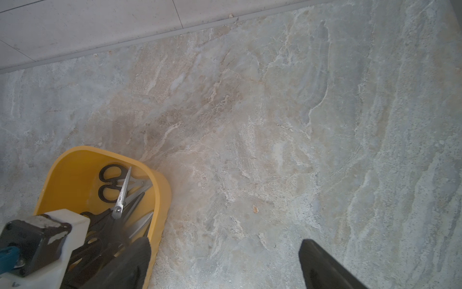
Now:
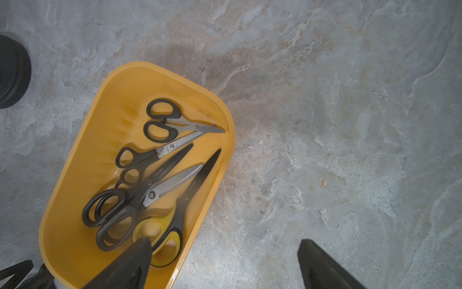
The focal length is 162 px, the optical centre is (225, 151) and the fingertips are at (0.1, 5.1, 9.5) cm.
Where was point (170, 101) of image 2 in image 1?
[118, 164]
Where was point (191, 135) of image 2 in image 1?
[139, 190]
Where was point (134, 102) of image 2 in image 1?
[86, 173]
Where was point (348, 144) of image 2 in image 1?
[270, 172]
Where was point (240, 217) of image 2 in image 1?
[192, 255]
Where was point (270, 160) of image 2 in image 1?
[209, 198]
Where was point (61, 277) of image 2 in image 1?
out of view
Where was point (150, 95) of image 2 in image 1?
[101, 164]
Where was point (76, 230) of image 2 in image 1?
out of view
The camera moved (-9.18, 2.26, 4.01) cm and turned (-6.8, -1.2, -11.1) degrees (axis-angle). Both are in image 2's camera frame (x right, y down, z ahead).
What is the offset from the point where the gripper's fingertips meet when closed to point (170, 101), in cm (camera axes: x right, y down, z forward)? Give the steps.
Same point in image 1: (118, 164)
Lens distortion: small
Corrected for the turn = (118, 164) rotated by (6.8, 1.2, 11.1) degrees = (124, 124)
Shift in x = 124 - 170 = -46 px
Pixels from centre = 124 - 225 = -101 px
Depth = (focal length · move right - pixels from centre · move ahead) / shift = (162 · (-9.18) - (-101) · 4.01) / (-46) = (-1487.16 - (-405.01)) / (-46) = -1082.15 / (-46) = 23.5 cm
Right of the camera ≈ -7.9 cm
Down from the camera ≈ -6.7 cm
From the fingertips = (right, down, depth) - fingertips = (-7.9, -6.7, 23.5) - (0.1, 5.1, 9.5) = (-8.0, -11.8, 14.0) cm
Between the fingers? no
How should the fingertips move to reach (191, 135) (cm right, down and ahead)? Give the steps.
Same point in image 1: (139, 190)
Lens distortion: small
Corrected for the turn = (139, 190) rotated by (6.8, 1.2, 11.1) degrees = (141, 154)
Shift in x = 141 - 191 = -50 px
Pixels from centre = 141 - 225 = -84 px
Depth = (focal length · move right - pixels from centre · move ahead) / shift = (162 · (-9.18) - (-84) · 4.01) / (-50) = (-1487.16 - (-336.84)) / (-50) = -1150.32 / (-50) = 23.0 cm
Right of the camera ≈ -4.8 cm
Down from the camera ≈ -2.0 cm
From the fingertips = (right, down, depth) - fingertips = (-4.8, -2.0, 23.0) - (0.1, 5.1, 9.5) = (-4.9, -7.1, 13.5) cm
Between the fingers? no
